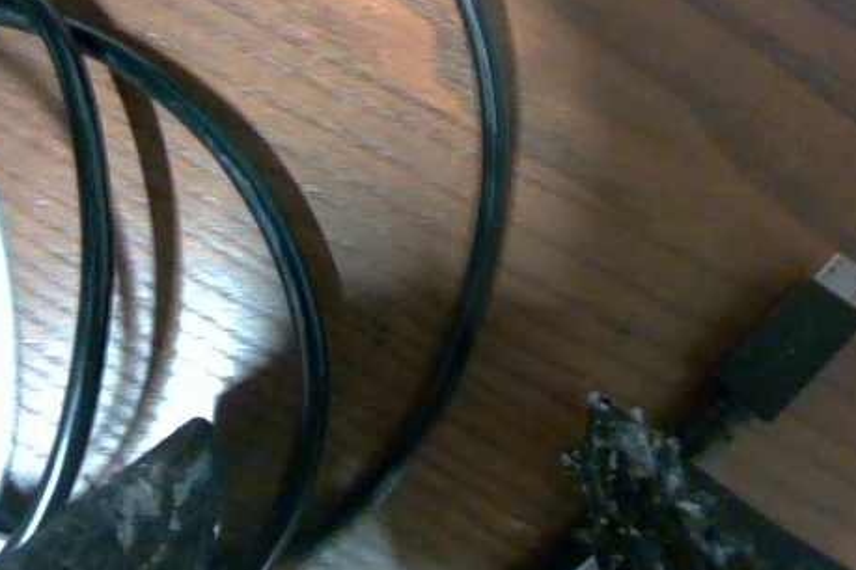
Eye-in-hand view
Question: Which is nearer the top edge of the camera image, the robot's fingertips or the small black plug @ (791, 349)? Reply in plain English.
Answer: The small black plug @ (791, 349) is nearer the top of the camera image than the robot's fingertips.

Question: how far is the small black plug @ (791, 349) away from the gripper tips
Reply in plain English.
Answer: Around 6.6cm, I'd say.

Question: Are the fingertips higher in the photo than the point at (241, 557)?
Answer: Yes.

